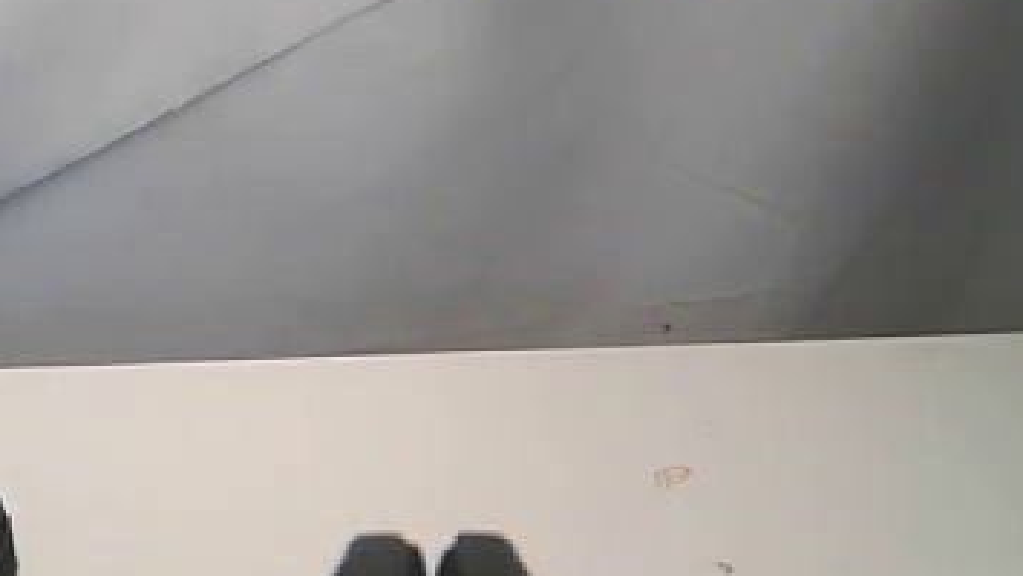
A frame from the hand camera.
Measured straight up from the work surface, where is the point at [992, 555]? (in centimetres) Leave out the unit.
0.0
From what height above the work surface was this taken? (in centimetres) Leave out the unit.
30.2
